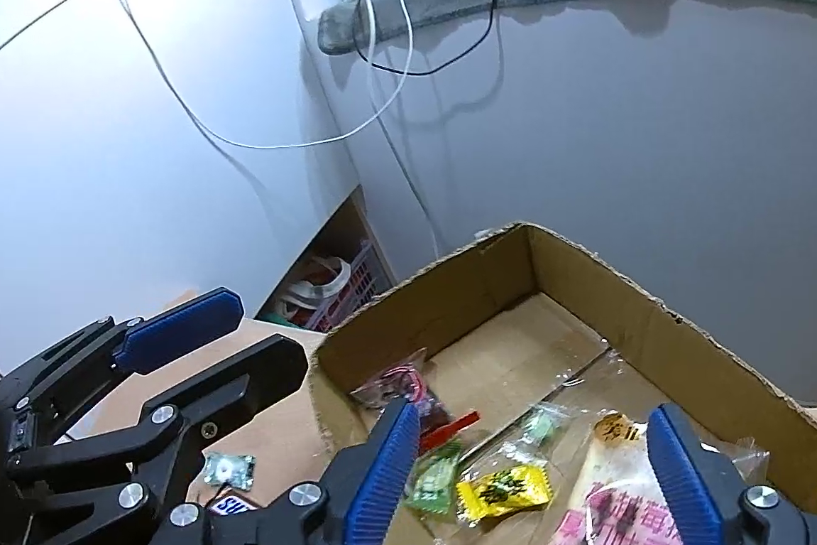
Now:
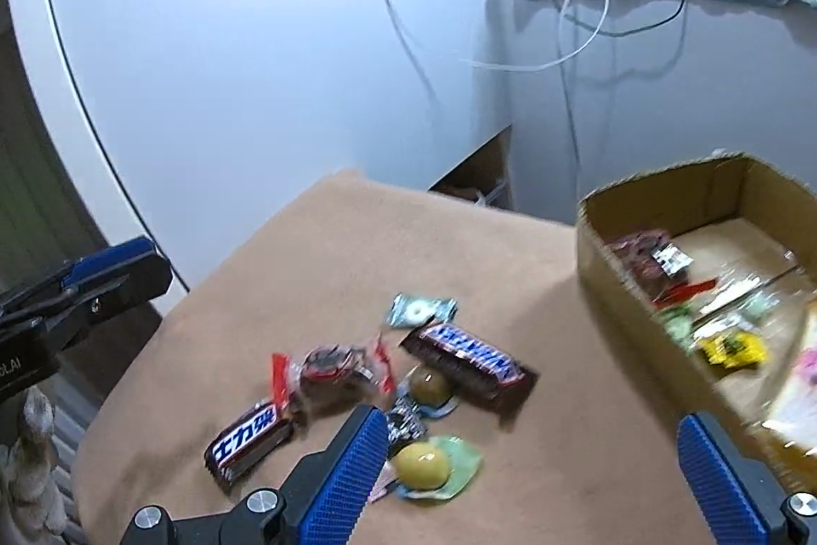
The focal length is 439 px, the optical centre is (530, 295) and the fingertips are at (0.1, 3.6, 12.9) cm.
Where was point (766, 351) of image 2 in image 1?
[551, 485]
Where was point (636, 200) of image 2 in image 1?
[383, 327]
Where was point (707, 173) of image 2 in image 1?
[474, 263]
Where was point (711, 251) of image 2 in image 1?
[495, 354]
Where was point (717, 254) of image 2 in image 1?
[501, 358]
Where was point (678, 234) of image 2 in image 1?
[456, 341]
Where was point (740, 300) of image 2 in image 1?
[517, 425]
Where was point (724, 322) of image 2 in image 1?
[496, 456]
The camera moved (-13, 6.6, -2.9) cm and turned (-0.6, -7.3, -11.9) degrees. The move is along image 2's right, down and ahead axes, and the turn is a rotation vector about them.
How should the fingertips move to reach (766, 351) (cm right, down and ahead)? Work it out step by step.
Match in image 1: (551, 485)
Lens distortion: too large to triangulate
Depth by eye ≈ 24.7 cm
Right of the camera ≈ 15.0 cm
Down from the camera ≈ 3.5 cm
Offset = (right, down, depth) − fingertips = (15.0, 3.5, 24.7) − (0.1, 3.6, 12.9) = (14.9, -0.1, 11.8) cm
Between the fingers? no
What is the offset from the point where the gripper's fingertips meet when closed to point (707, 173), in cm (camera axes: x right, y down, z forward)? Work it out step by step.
Match in image 1: (474, 263)
Lens distortion: too large to triangulate
Depth by eye ≈ 30.6 cm
Right of the camera ≈ 13.5 cm
Down from the camera ≈ -9.3 cm
Offset = (right, down, depth) − fingertips = (13.5, -9.3, 30.6) − (0.1, 3.6, 12.9) = (13.4, -12.9, 17.7) cm
Between the fingers? no
